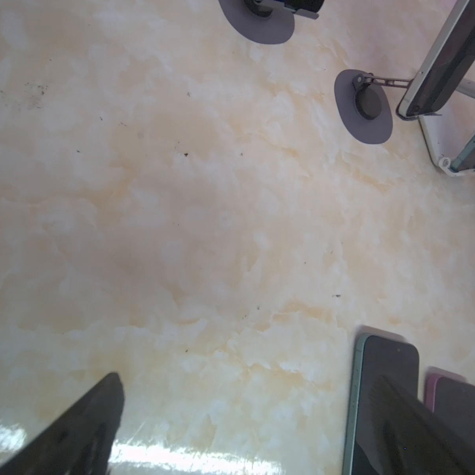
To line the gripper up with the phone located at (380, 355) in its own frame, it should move 11.8 cm to the right and 10.4 cm down.
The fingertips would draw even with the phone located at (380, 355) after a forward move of 10.2 cm.
